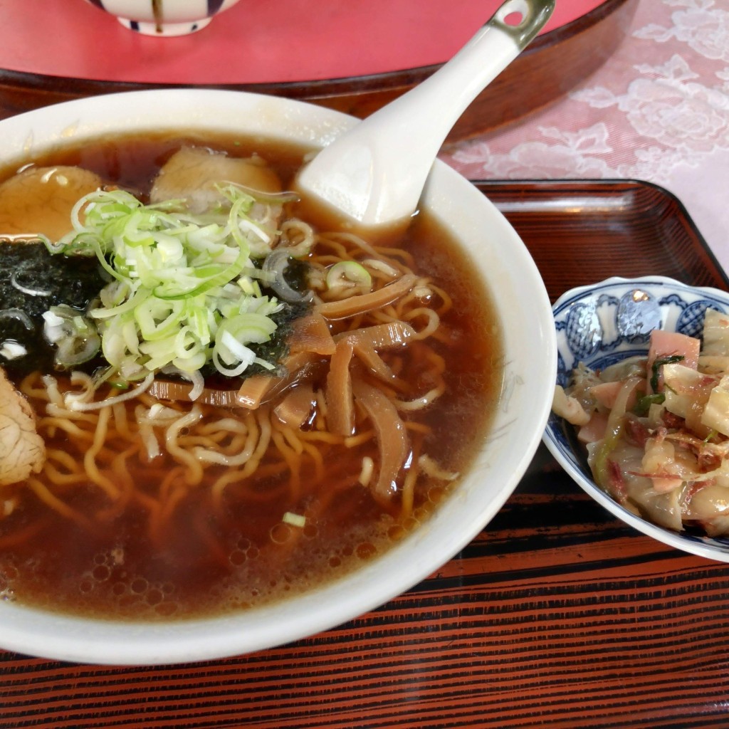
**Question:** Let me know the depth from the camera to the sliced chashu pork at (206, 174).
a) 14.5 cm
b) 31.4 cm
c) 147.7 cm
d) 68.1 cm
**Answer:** b)

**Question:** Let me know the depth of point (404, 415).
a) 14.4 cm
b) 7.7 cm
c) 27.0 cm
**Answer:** c)

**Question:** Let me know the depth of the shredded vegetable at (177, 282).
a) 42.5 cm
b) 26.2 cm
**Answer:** b)

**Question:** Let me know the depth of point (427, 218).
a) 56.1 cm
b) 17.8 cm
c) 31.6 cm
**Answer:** c)

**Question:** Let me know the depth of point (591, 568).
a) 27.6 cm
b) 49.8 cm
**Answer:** a)

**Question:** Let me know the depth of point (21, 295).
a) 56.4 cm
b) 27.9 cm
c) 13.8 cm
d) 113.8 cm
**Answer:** b)

